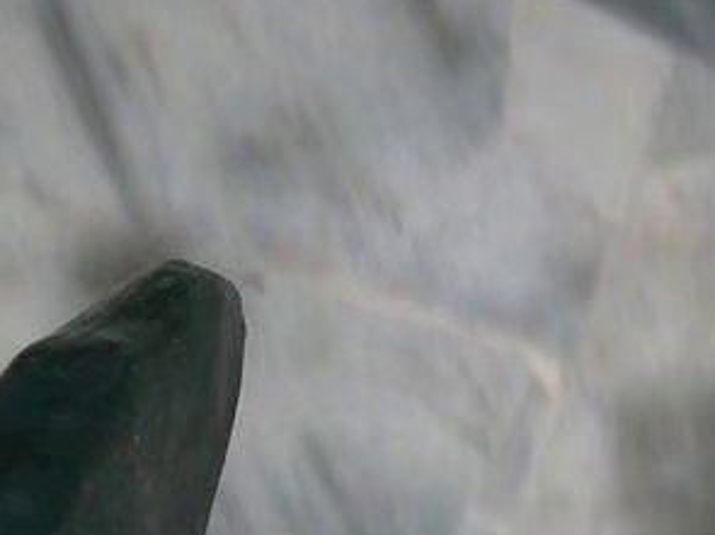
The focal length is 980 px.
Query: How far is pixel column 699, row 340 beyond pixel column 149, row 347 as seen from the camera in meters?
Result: 0.607
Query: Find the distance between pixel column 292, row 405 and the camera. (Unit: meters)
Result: 0.725
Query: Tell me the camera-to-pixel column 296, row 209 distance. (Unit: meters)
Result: 0.778
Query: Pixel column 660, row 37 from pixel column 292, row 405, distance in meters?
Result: 0.407
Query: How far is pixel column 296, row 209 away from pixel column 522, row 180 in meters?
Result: 0.175
